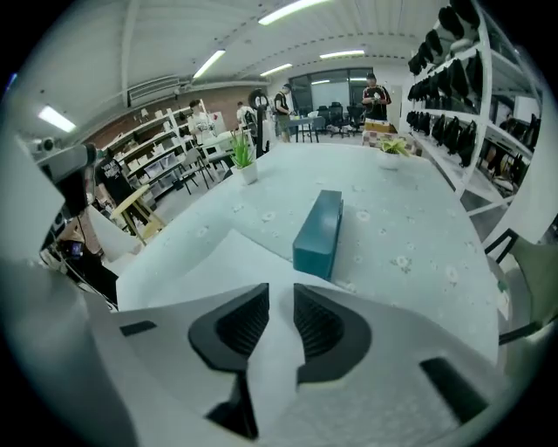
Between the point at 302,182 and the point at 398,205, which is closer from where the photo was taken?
the point at 398,205

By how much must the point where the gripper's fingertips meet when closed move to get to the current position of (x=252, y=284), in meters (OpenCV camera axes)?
(-0.026, 0.022, 0.033)

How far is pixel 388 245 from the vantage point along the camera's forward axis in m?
0.139

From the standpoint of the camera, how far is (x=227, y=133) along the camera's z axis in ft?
6.768

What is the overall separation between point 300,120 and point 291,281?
11.561 ft

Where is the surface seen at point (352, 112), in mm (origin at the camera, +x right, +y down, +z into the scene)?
(2480, -3701, 3414)

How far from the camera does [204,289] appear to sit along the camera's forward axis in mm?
141

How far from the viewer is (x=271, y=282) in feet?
0.454

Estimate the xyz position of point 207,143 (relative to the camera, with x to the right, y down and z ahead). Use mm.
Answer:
(-1212, -1262, 1833)

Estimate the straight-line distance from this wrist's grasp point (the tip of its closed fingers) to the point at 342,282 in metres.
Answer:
0.075

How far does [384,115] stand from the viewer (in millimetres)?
2075

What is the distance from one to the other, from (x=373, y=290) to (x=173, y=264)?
284 mm

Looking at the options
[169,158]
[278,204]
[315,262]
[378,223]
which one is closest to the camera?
[315,262]

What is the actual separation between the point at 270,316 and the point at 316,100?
6.340 m

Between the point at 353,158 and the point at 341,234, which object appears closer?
the point at 341,234

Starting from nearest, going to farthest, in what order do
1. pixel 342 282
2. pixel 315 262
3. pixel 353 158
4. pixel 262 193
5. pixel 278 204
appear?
pixel 315 262 < pixel 342 282 < pixel 278 204 < pixel 262 193 < pixel 353 158

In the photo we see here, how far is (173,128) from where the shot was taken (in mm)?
2461

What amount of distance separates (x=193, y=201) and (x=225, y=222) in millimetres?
2453

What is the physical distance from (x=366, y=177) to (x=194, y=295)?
0.383m

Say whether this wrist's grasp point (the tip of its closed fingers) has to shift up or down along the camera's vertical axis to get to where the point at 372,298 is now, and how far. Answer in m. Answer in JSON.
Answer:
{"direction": "down", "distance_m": 0.026}

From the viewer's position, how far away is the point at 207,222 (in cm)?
24.3

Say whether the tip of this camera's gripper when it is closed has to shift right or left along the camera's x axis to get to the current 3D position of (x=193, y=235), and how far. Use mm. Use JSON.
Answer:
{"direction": "left", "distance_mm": 158}

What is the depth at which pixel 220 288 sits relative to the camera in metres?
0.140

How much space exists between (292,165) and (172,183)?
12.843 feet

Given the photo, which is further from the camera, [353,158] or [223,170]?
[223,170]

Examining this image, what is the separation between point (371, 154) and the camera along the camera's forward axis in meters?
0.356

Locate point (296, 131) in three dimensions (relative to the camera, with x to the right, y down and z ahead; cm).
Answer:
(42.3, -231.5, 304.8)
